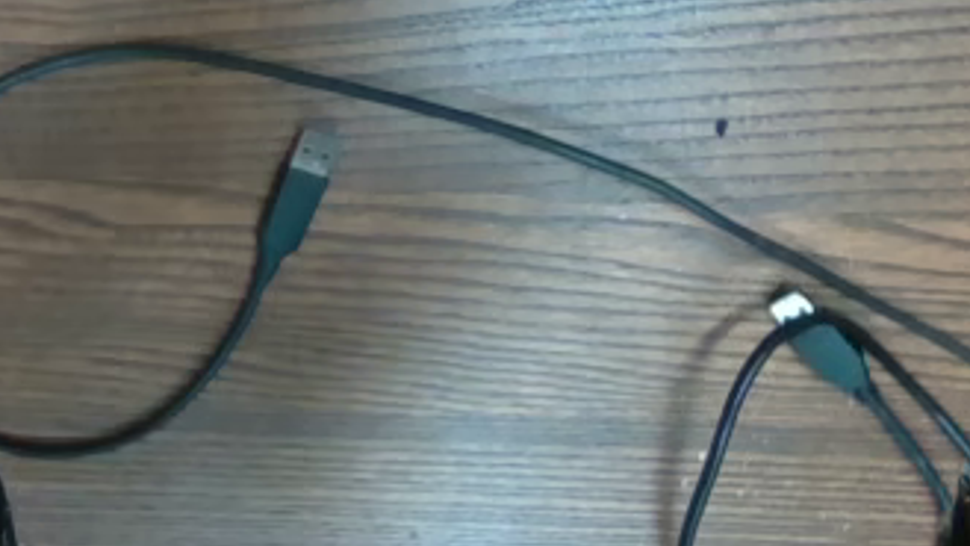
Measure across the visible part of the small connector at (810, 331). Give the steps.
Real size ≈ 4.5 cm
Endpoints: (776, 294), (863, 390)
Size in pixels = √((863 - 776)² + (390 - 294)²) = 130 px
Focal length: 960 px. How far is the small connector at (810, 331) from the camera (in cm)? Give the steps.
Depth = focal length · real size / size in pixels = 960 · 4.5 / 130 = 33.2 cm
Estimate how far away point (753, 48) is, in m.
0.30
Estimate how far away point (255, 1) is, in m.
0.29
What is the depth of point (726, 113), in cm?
30.5
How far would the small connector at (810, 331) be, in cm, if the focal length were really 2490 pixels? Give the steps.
Depth = focal length · real size / size in pixels = 2490 · 4.5 / 130 = 86.2 cm
